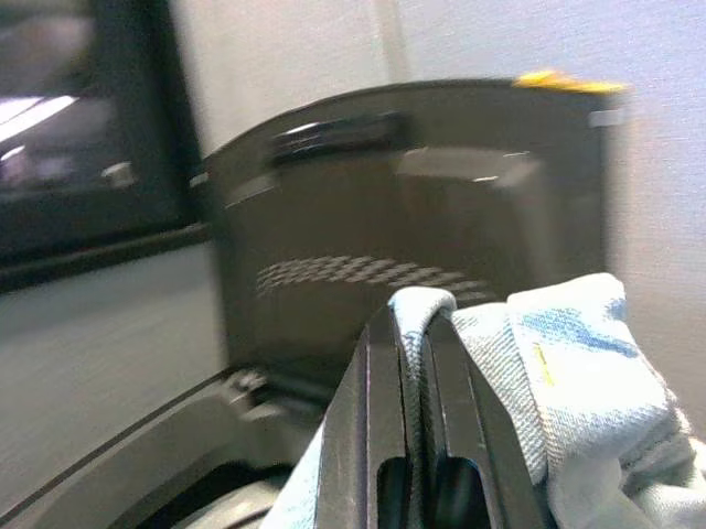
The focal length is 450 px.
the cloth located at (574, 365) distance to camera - 9.6 centimeters
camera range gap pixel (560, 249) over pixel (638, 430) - 21.1 centimeters
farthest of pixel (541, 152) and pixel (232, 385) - pixel (232, 385)
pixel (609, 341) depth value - 9.9 centimeters
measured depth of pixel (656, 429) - 9.5 centimeters
